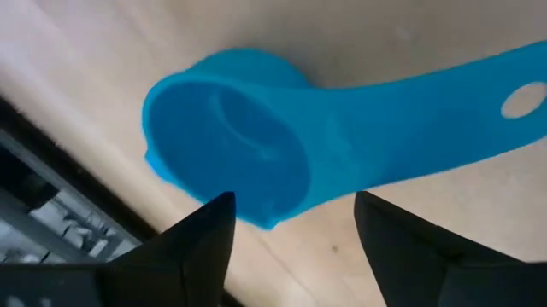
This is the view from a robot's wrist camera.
fingertips—the light blue cup near (x=255, y=153) distance? -> 0.038 m
